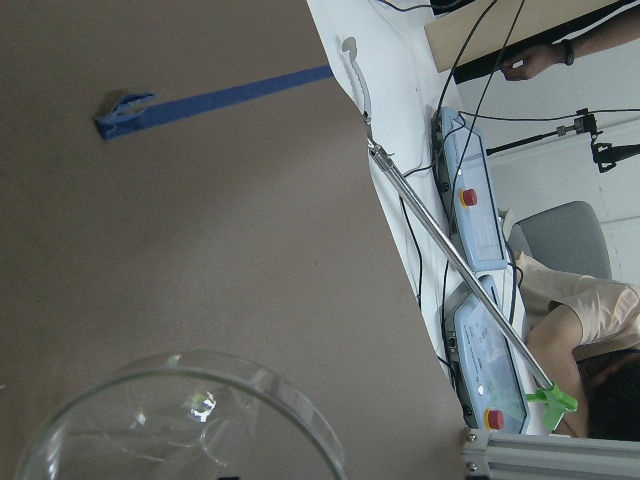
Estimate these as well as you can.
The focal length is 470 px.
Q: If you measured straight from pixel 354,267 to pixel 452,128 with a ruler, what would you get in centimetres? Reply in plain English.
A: My estimate is 55.8 cm.
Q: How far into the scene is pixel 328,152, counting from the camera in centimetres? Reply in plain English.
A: Roughly 35.6 cm.
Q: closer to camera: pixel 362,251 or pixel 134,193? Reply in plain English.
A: Pixel 134,193 is closest.
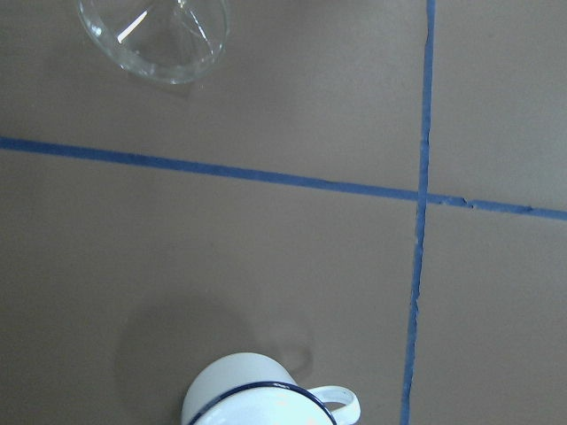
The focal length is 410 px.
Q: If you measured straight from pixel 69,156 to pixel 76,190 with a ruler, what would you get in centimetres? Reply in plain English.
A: My estimate is 2.9 cm.
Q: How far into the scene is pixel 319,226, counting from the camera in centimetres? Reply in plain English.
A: Roughly 38.1 cm.
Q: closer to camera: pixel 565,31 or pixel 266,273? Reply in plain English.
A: Pixel 266,273 is closest.
